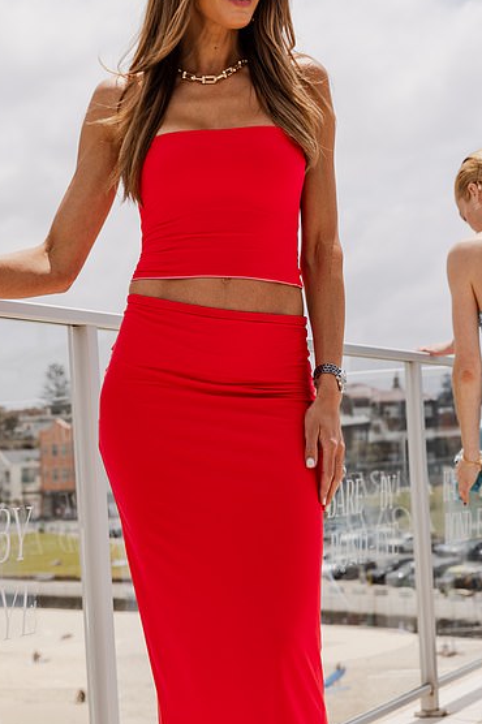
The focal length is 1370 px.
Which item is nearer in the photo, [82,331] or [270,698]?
[270,698]

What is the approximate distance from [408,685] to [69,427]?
2.10 meters

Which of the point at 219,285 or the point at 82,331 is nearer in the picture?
the point at 219,285

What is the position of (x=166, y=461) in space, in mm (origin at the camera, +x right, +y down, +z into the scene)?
(-116, 154, 2120)

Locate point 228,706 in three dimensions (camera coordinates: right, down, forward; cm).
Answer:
(-2, 52, 206)

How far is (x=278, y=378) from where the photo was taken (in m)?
2.16

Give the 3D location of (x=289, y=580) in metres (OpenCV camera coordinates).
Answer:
(0.07, 0.33, 2.07)

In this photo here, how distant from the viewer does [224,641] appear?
2.06 metres

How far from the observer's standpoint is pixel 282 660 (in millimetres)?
2047

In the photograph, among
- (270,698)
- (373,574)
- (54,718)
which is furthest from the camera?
(373,574)

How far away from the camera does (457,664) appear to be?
15.8 feet

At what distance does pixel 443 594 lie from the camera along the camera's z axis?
4.69 meters

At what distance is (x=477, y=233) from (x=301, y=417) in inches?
72.8

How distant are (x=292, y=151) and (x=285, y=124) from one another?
45 mm

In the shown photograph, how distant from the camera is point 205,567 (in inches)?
81.9

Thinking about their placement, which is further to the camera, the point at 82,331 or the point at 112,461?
the point at 82,331

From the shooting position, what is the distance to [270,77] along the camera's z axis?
228 centimetres

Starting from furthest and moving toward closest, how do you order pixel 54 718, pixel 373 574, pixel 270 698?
1. pixel 373 574
2. pixel 54 718
3. pixel 270 698

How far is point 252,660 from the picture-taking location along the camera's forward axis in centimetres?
205

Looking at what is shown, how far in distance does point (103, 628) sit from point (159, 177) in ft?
2.97

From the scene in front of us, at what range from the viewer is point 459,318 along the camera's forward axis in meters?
3.84

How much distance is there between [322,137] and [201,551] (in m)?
0.74

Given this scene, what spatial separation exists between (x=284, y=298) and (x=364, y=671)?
209 centimetres
